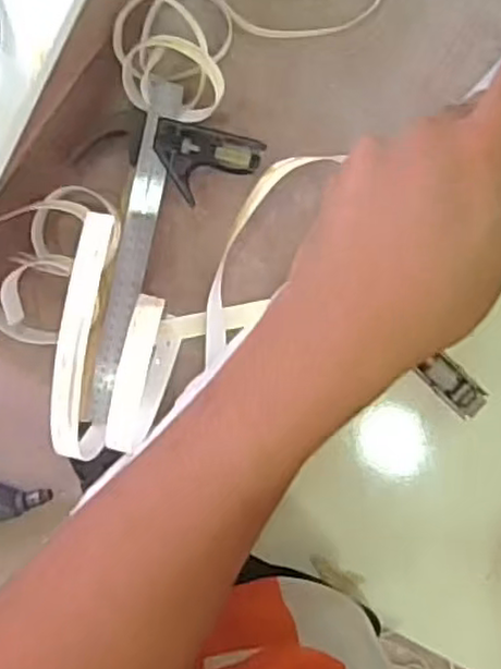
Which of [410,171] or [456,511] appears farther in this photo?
[456,511]

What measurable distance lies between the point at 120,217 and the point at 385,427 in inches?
12.73

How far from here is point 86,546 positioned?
0.920ft

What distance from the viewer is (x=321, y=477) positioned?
724 millimetres

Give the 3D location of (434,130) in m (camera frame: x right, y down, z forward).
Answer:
(0.074, -0.082, 0.285)

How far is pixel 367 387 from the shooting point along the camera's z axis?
27.1cm

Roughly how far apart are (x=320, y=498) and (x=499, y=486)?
0.171 metres

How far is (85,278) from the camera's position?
1.847 ft

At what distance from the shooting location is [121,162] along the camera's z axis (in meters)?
0.651

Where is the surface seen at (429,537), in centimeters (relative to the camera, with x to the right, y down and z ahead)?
(17.4, 19.5, 71.7)

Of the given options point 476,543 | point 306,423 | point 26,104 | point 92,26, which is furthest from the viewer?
point 476,543

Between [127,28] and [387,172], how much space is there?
430 millimetres

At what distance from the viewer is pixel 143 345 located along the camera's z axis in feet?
1.855

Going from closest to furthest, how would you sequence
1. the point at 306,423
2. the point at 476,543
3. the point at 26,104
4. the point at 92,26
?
the point at 306,423
the point at 26,104
the point at 92,26
the point at 476,543

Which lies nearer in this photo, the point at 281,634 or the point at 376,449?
the point at 281,634

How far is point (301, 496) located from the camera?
72.6 cm

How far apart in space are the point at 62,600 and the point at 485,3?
23.98 inches

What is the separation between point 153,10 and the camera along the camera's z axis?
62.2 cm

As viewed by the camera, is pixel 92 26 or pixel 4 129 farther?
pixel 92 26

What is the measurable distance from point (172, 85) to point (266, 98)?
9.3 centimetres

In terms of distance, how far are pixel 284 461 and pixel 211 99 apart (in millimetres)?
430

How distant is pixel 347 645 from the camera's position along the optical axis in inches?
22.56

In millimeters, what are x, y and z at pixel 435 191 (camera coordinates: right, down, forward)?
(71, -55, 274)
